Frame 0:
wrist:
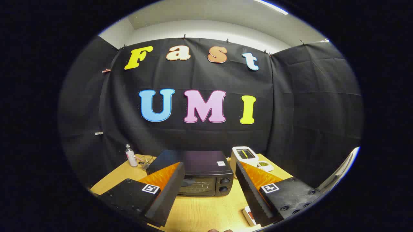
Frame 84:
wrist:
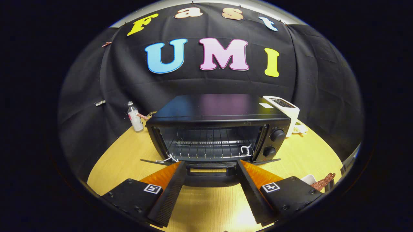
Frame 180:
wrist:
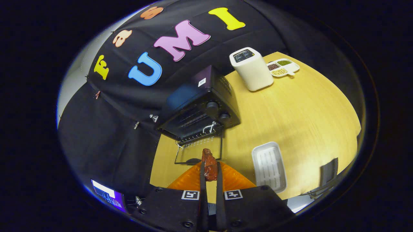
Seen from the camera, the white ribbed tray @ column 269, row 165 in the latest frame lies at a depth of 22 centimeters.
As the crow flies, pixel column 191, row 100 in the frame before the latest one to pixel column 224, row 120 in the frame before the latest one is 17 centimeters.
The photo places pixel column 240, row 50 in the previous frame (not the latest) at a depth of 58 centimeters.
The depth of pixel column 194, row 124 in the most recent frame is 51 centimeters.
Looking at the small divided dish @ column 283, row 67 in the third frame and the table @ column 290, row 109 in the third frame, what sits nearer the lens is the table.
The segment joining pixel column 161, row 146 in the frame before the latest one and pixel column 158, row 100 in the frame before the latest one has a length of 58 centimeters.
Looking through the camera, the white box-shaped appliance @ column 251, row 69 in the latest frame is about 30 centimeters away.
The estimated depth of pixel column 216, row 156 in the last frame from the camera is 37 centimeters.
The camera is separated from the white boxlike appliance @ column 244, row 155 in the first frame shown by 52 centimeters.
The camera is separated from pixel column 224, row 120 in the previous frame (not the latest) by 19 centimeters.
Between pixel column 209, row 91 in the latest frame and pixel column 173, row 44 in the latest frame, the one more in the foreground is pixel column 209, row 91 in the latest frame.
